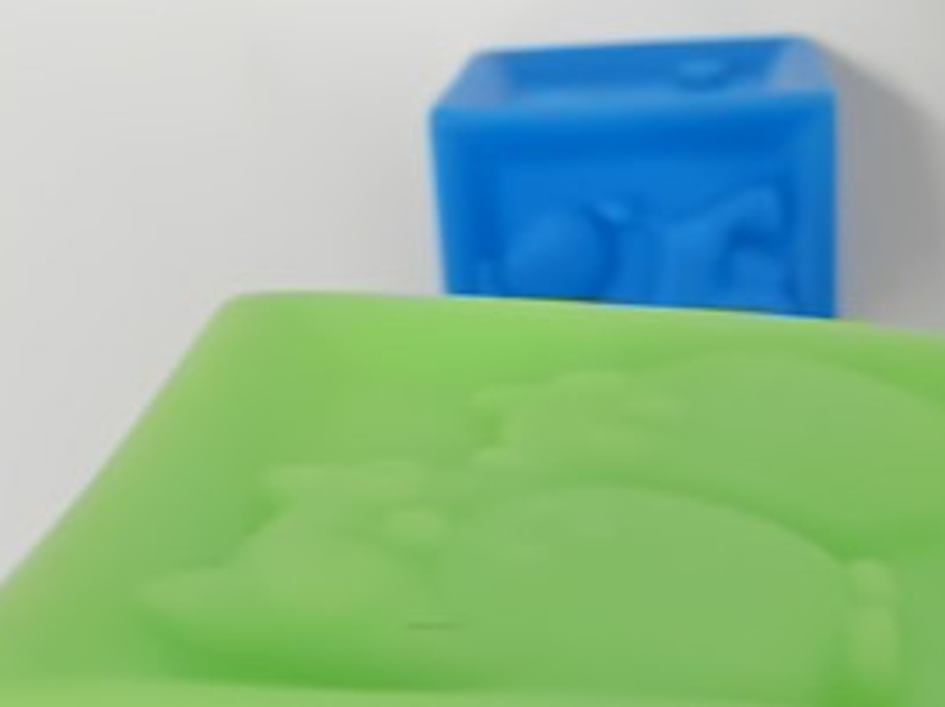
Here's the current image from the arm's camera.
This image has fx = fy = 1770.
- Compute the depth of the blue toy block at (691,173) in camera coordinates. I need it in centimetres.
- About 24.1 centimetres.
